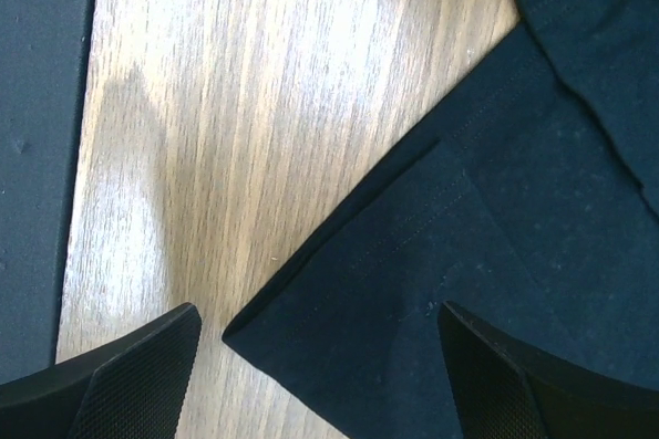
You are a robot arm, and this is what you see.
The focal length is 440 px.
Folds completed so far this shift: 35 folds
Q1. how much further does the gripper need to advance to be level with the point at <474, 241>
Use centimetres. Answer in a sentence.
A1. Projected onto the approach axis, the distance from the fingertips to the point at <474, 241> comes to 4.0 cm.

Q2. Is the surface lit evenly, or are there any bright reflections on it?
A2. Uneven, with pale glare on the wood.

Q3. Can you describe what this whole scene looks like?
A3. A dark piece of fabric, folded over with visible stitching, lies on a light wood-grain surface. A dark band runs down the left side, and two black gripper fingers reach in from the bottom of the view.

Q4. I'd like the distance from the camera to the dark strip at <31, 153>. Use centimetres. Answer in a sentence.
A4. The image puts the dark strip at <31, 153> at a depth of 14.0 cm.

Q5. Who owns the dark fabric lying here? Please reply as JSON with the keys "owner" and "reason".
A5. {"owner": null, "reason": "The photo can't show who the fabric belongs to."}

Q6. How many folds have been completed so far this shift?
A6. 35 folds have been completed so far this shift.

